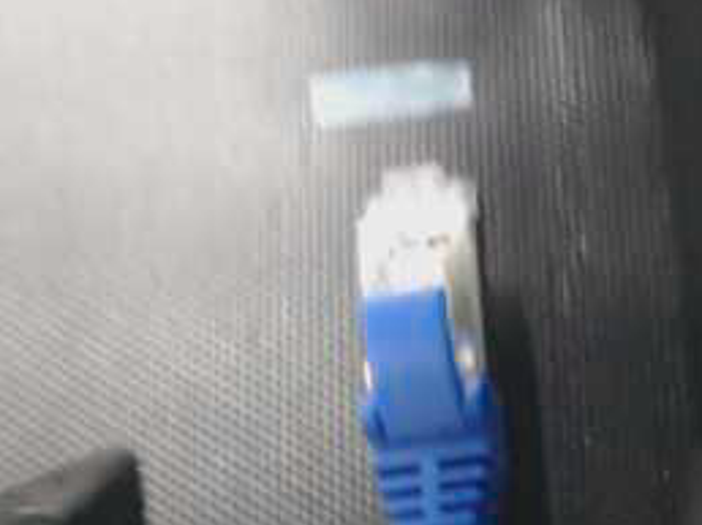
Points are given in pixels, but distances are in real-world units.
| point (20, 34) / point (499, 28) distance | 2.1 inches |
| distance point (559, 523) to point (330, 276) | 1.4 inches |
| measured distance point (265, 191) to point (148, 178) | 0.5 inches |
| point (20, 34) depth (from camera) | 7.9 inches |
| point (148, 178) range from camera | 7.5 inches |
